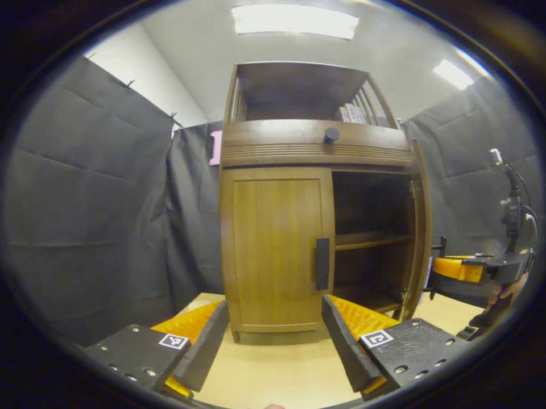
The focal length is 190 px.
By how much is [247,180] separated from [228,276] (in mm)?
212

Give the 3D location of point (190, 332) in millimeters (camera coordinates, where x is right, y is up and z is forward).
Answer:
(-49, -88, 75)

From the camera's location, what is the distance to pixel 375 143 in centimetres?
35.1

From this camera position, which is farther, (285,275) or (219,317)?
(285,275)

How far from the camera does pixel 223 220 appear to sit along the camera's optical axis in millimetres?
325

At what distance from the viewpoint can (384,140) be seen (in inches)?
13.72

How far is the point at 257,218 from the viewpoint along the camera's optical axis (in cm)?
32.6

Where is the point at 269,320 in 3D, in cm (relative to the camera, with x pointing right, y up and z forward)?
(-0.4, -26.8, 30.0)

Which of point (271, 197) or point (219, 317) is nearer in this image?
point (219, 317)

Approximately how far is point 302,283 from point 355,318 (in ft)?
0.793

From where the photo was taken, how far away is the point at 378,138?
350 mm

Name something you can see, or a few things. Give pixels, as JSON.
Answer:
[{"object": "wooden shoe cabinet", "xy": [314, 149]}, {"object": "shelf", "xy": [368, 241]}, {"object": "drawer knob", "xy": [331, 134]}, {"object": "dark upright handle", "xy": [322, 264]}]

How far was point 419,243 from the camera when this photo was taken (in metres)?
0.308

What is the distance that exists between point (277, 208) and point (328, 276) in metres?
0.174

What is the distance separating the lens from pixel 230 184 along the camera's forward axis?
33.3 cm

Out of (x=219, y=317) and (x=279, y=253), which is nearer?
(x=219, y=317)

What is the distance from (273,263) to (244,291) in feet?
0.281

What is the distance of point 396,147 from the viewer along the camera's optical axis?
346 mm
